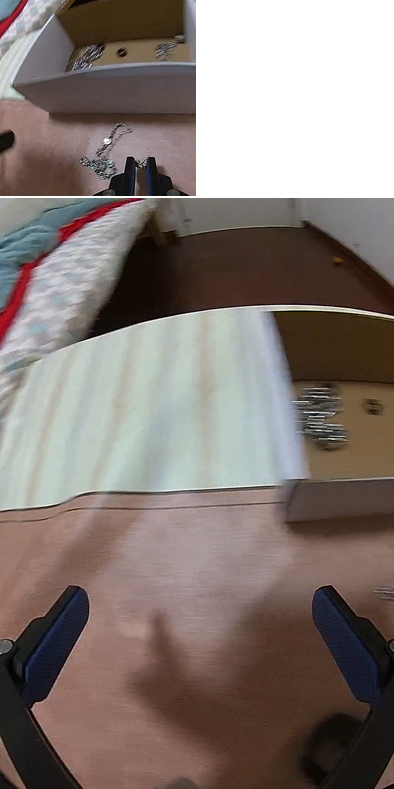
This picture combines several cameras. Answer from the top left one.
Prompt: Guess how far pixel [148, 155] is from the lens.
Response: Pixel [148, 155] sits about 13.3cm away.

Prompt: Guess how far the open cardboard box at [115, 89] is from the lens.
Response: The open cardboard box at [115, 89] sits about 12.6cm away.

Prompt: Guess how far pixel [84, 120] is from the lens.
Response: Pixel [84, 120] sits about 18.0cm away.

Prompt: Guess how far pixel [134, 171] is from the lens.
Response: Pixel [134, 171] sits about 9.5cm away.

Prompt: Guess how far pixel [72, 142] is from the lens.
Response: Pixel [72, 142] sits about 17.3cm away.

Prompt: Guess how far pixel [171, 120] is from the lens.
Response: Pixel [171, 120] sits about 14.1cm away.

